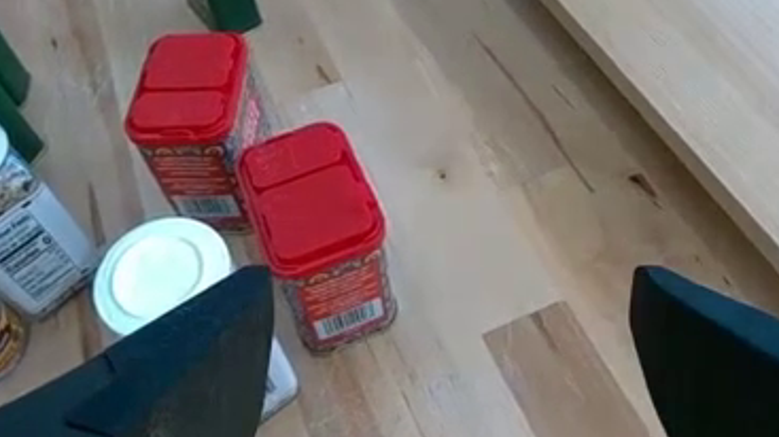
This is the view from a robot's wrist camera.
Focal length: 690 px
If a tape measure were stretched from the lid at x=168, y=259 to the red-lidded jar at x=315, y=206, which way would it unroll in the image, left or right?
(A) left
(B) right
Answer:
(B) right
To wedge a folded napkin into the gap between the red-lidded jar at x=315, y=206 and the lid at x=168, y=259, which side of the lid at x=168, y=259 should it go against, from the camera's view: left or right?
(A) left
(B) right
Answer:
(B) right
